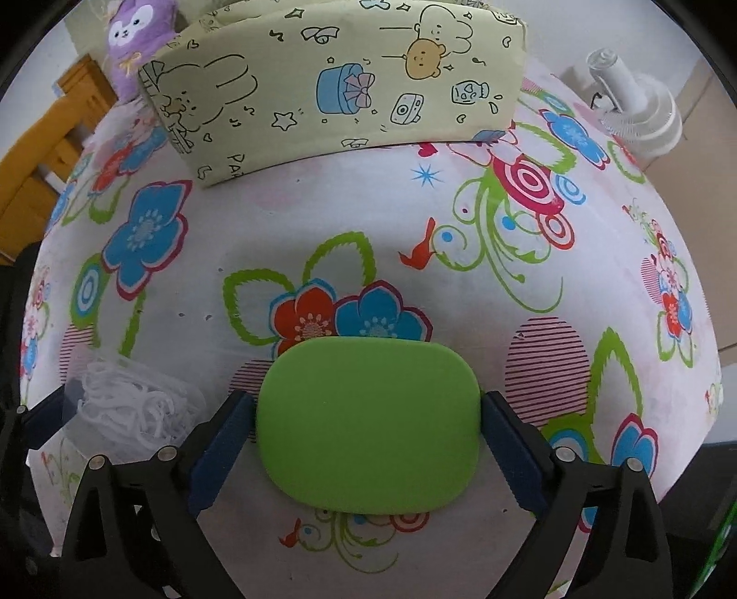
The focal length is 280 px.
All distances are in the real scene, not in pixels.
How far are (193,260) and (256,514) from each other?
0.435ft

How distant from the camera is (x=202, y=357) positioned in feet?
0.385

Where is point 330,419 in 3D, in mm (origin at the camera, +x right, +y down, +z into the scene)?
(-14, 39, 102)

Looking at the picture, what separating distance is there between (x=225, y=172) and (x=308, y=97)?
0.223 ft

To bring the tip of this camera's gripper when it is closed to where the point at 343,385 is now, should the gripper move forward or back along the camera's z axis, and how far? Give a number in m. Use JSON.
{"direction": "back", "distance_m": 0.023}

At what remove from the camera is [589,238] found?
5.46 inches

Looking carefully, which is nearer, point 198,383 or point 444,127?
point 198,383

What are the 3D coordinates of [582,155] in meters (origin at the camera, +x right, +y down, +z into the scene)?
(0.193, -0.143, 0.167)

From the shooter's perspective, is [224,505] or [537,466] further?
[224,505]

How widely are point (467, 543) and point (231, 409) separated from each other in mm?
118

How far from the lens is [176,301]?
126mm

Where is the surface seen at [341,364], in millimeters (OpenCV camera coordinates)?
(-10, 19, 109)

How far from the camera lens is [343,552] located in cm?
9.2

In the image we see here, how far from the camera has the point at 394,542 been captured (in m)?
0.094

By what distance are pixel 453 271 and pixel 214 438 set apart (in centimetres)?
12.1

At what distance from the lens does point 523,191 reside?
147 mm

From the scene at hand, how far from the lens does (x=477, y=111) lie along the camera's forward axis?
127 millimetres

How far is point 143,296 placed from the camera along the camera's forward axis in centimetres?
12.7

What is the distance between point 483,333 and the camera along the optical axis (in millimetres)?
121

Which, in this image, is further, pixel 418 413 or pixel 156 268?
pixel 156 268

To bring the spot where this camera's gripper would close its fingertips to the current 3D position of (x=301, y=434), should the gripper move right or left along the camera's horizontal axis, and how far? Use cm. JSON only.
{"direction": "left", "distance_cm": 2.6}

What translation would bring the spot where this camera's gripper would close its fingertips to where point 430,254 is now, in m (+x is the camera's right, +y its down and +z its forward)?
(0.030, -0.066, 0.003)

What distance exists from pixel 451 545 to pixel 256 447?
9.8cm

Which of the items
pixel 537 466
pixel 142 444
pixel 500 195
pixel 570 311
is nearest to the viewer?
pixel 537 466

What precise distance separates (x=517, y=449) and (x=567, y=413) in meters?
0.064

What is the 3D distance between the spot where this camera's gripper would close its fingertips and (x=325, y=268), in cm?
6.2

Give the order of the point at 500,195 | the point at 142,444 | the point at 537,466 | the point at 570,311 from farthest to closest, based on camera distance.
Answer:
the point at 500,195 > the point at 570,311 > the point at 142,444 > the point at 537,466
